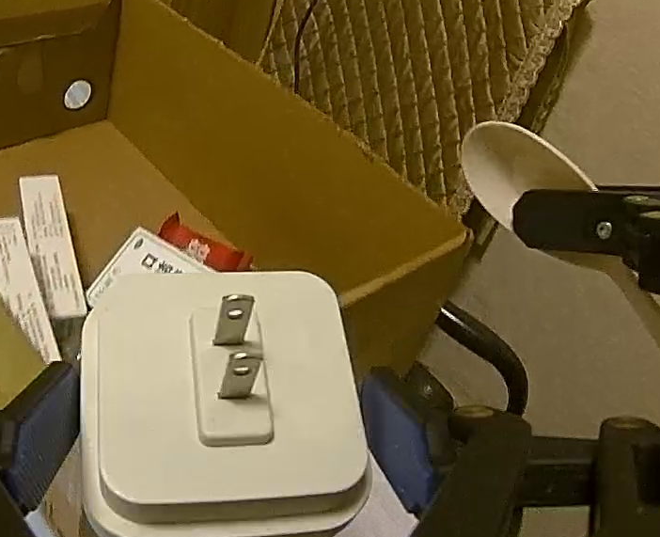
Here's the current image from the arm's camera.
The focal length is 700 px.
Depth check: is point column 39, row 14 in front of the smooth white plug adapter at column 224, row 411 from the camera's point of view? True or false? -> false
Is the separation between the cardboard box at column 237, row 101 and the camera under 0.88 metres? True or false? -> true
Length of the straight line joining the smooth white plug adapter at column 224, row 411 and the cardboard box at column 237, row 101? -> 0.333 metres
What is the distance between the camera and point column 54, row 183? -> 0.423 metres
